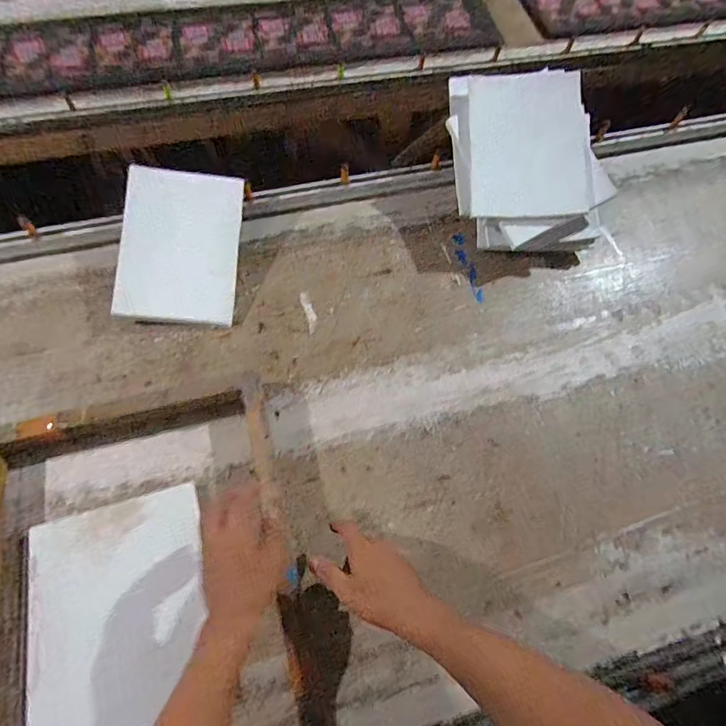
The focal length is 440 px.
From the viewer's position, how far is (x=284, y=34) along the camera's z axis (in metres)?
1.137

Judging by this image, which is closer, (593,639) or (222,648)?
(222,648)

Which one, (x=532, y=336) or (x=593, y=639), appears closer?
(x=593, y=639)

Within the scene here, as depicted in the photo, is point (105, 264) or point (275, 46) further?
point (275, 46)

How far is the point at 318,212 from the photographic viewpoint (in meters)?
0.852

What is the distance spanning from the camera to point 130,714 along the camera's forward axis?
1.657 feet

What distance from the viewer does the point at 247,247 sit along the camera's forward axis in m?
0.808

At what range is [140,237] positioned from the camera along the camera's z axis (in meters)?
0.744

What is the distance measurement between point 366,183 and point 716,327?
691mm

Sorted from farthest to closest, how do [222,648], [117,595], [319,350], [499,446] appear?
1. [319,350]
2. [499,446]
3. [117,595]
4. [222,648]

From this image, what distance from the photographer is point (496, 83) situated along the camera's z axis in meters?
0.762

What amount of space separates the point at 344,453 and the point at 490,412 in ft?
0.799

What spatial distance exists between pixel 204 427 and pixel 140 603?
9.41 inches

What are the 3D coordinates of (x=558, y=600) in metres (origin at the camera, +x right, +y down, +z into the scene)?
(0.260, 0.317, 0.585)

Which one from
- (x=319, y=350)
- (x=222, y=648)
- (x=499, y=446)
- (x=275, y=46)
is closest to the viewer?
(x=222, y=648)

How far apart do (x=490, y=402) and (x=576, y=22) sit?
1195 mm

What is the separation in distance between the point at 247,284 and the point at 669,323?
29.80 inches

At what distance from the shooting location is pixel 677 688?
517 millimetres

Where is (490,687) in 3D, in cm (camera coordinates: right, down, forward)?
(11.5, 29.5, 39.8)

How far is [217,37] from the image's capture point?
3.616ft

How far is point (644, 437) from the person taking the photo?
0.692m

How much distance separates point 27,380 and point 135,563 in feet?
1.146

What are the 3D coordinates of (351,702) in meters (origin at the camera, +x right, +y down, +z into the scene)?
(-0.014, 0.411, 0.532)
